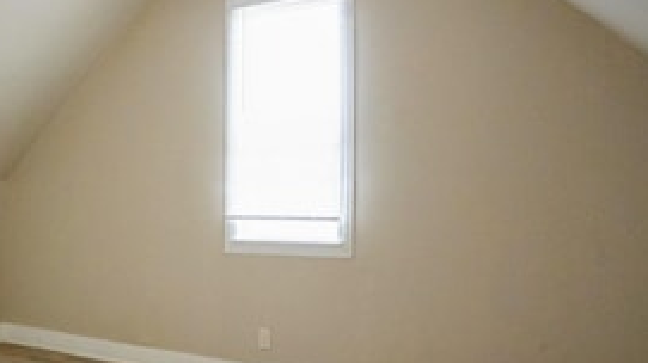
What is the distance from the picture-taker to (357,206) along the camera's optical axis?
485 cm

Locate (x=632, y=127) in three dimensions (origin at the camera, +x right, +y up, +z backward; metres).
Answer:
(1.50, 0.26, -4.23)

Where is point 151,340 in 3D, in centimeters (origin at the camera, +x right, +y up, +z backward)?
(-130, -121, -551)

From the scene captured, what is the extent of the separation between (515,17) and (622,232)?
1283 mm

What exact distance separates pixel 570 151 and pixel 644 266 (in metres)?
0.68

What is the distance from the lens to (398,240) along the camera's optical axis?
15.5 feet

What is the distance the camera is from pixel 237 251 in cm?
520

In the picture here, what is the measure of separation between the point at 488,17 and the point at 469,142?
0.70 meters

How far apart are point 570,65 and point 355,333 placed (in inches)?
76.3

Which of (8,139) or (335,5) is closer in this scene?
(335,5)

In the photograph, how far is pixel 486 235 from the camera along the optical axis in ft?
14.8

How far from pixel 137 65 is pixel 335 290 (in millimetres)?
2345

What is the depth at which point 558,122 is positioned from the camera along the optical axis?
4.38 m

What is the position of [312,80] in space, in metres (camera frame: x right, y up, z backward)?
(-0.11, 0.66, -5.07)

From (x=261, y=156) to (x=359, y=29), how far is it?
103 centimetres

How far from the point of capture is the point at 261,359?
5.07 metres

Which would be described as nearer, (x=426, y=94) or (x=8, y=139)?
(x=426, y=94)

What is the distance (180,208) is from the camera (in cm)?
545

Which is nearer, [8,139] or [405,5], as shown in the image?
[405,5]

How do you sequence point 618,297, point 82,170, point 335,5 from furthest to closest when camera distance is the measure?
point 82,170
point 335,5
point 618,297

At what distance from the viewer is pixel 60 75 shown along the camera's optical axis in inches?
227

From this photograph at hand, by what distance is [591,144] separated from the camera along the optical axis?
4.31 m

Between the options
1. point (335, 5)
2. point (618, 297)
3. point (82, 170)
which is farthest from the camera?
point (82, 170)
